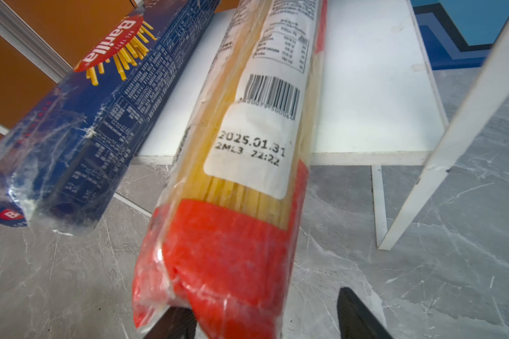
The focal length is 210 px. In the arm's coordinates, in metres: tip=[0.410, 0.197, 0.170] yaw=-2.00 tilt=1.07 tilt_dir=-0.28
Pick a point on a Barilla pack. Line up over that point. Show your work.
Barilla pack: pixel (90, 125)
Spot straight below the gripper: (268, 298)
Error right in the image ~ -0.100 m
Error up in the image ~ 0.085 m
Image right, in the arm's axes = (cos(yaw), sin(yaw)) = (cos(-2.00), sin(-2.00)) = (-0.416, -0.909)
Image up, in the arm's axes = (-sin(yaw), cos(yaw)) = (0.909, -0.416)
Move = error right * image right + error up * image up = -0.100 * (-0.416, -0.909) + 0.085 * (0.909, -0.416) = (0.119, 0.056) m
New position = tip + move = (0.410, 0.197) + (0.119, 0.056) = (0.529, 0.253) m
Length of the move = sqrt(0.119**2 + 0.056**2) = 0.132 m
Lined up before moving (within 0.02 m)? 0.132 >= 0.02, so no
